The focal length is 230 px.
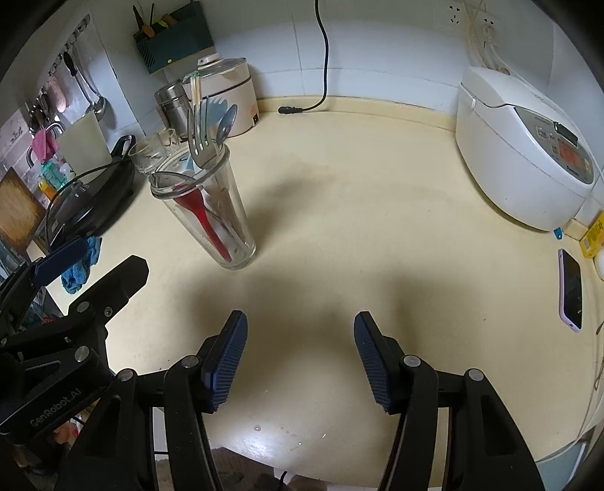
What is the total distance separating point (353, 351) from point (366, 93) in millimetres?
566

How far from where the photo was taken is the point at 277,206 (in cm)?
35.3

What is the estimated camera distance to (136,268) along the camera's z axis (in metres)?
0.101

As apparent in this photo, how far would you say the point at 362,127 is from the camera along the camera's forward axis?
0.460m

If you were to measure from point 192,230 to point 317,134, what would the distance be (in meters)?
0.365

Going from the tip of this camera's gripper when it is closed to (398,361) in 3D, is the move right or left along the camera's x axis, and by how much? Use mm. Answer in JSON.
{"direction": "right", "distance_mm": 36}

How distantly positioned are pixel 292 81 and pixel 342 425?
0.690 metres

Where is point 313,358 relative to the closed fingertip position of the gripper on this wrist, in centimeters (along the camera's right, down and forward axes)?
(1.4, 6.9, 9.9)

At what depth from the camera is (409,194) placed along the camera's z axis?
1.083ft

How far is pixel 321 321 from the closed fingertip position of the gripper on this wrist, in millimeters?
126

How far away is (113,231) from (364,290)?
52.4 centimetres

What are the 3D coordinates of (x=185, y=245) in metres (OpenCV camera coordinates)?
(-0.179, -0.019, 0.339)

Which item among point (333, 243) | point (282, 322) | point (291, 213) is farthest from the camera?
point (291, 213)

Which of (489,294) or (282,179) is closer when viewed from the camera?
(489,294)

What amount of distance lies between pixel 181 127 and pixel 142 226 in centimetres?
34.0

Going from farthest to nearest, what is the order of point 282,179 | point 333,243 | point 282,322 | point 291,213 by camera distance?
point 282,179
point 291,213
point 333,243
point 282,322

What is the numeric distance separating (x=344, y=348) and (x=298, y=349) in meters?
0.049

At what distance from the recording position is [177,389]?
0.060 metres

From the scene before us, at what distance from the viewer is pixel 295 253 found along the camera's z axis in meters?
0.300

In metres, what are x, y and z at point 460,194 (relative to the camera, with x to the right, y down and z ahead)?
(0.275, -0.107, 0.316)

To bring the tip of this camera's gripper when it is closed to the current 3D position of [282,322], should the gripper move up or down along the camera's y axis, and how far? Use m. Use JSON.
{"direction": "down", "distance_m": 0.036}

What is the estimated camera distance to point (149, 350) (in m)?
0.251

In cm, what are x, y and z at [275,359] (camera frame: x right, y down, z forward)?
(-2.5, 10.9, 23.2)

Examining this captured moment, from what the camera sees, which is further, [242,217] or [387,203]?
[387,203]

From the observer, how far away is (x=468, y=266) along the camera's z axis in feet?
0.822

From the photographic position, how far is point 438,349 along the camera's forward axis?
0.207 metres
